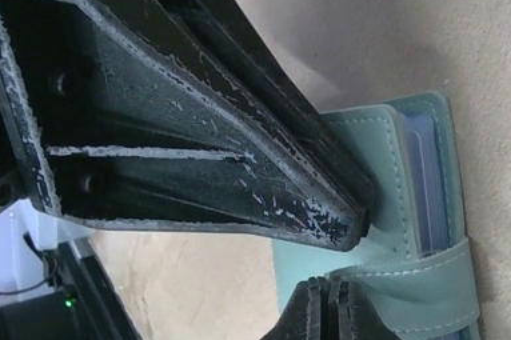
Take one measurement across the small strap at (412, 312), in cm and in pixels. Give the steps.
Real size ≈ 2.1 cm
Opposite edges: (400, 264), (419, 339)
Apparent size = √((419 - 400)² + (339 - 264)²) = 77 px
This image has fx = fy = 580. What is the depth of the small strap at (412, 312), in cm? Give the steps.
Distance from the camera = focal length × real size / apparent size = 580 × 2.1 / 77 = 15.8 cm
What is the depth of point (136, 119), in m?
0.14
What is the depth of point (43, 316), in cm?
48.3
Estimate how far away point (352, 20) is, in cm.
18.9
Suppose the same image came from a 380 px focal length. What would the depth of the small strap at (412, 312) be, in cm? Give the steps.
Distance from the camera = focal length × real size / apparent size = 380 × 2.1 / 77 = 10.4 cm
